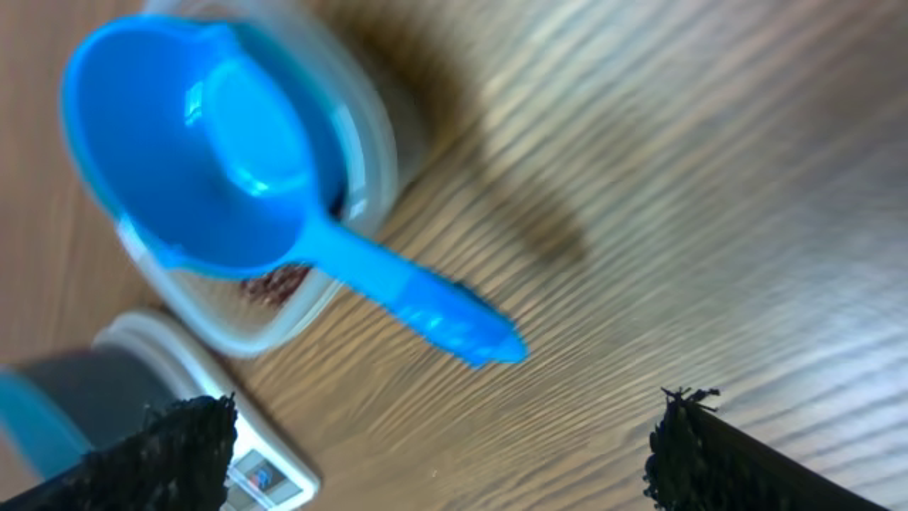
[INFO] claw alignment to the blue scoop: left: 3.9 in / up: 1.1 in
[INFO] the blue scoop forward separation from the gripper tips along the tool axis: 4.4 in
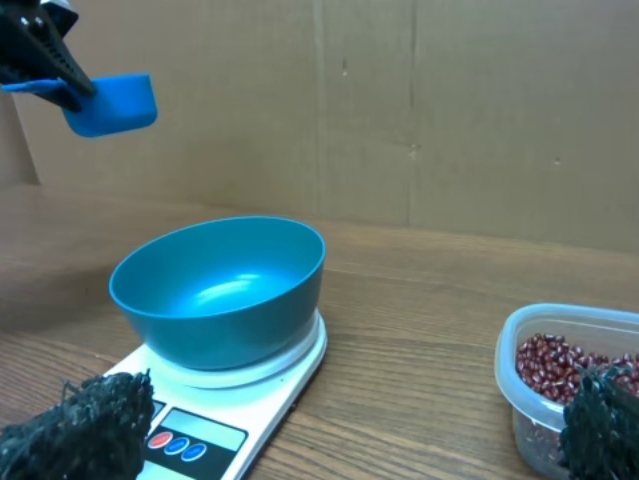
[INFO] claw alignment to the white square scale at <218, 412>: left: 4.2 in / down: 6.7 in
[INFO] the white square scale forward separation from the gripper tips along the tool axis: 6.1 in
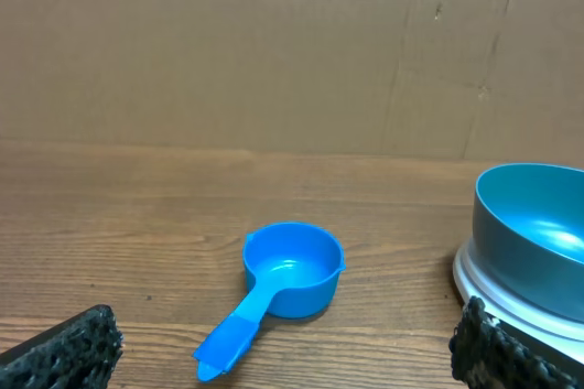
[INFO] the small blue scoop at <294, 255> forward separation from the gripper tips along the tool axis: 8.7 in
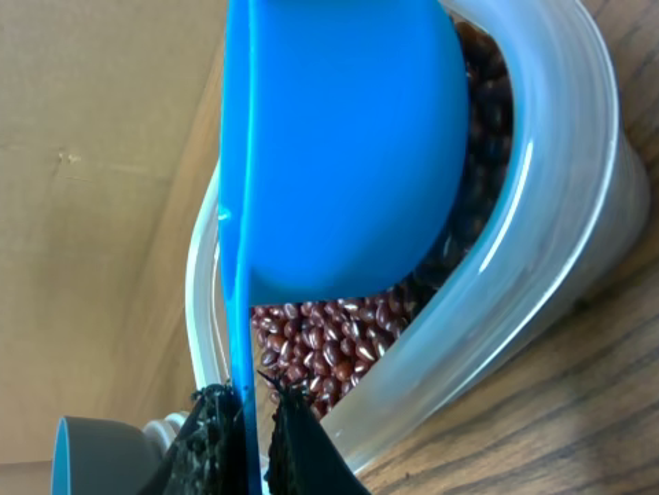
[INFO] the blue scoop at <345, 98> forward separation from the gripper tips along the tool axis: 0.4 in
